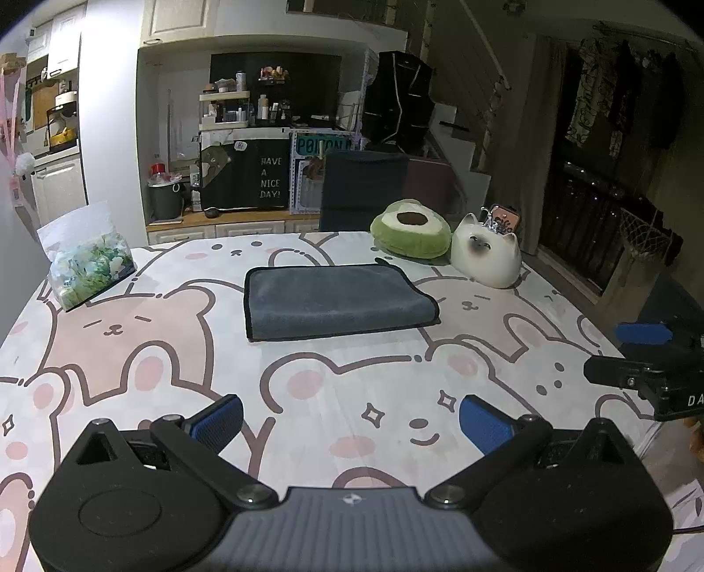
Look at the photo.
Prompt: I'm checking: the spot at pixel (281, 186) further than 4 feet from the camera? Yes or no?
Response: Yes

Prompt: Depth reading at the spot at pixel (281, 172)?
Response: The range from the camera to the spot at pixel (281, 172) is 6.6 feet.

Prompt: How far is the spot at pixel (569, 259) from the spot at pixel (271, 231)?
Response: The spot at pixel (569, 259) and the spot at pixel (271, 231) are 8.5 feet apart.

Prompt: Camera distance of the spot at pixel (271, 231)?
Response: The spot at pixel (271, 231) appears at a camera distance of 7.1 feet.

